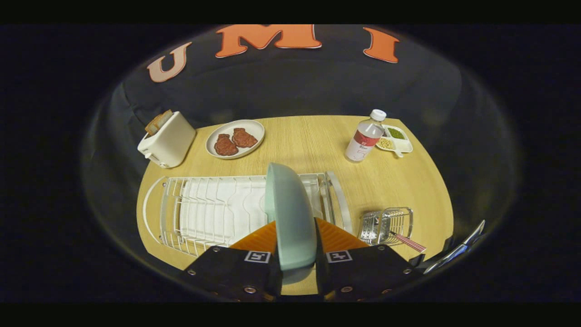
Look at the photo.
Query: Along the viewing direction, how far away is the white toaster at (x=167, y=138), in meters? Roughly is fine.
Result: 0.34 m
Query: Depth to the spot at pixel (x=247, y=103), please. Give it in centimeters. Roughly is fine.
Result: 50 cm
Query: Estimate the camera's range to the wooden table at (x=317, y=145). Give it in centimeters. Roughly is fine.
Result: 44 cm
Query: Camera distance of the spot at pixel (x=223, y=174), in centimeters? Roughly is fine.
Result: 40 cm
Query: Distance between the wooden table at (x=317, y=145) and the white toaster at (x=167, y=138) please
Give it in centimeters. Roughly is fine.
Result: 47 cm
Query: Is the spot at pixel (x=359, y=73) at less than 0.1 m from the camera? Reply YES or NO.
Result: NO
